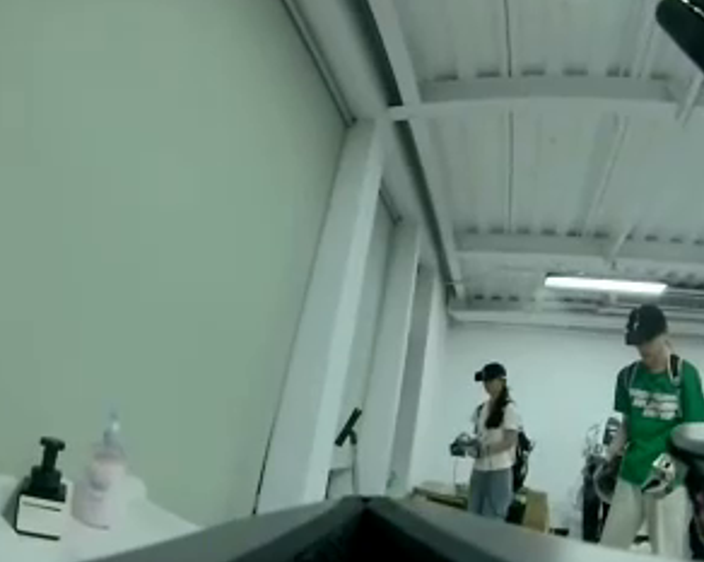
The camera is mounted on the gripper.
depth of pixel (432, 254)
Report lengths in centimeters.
332.8 centimeters

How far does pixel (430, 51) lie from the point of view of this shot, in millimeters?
1824 millimeters

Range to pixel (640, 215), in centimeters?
248.5 centimeters

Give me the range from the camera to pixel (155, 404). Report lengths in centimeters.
91.6 centimeters

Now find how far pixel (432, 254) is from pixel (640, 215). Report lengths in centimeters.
181.6 centimeters

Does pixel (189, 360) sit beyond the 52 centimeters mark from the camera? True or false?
True

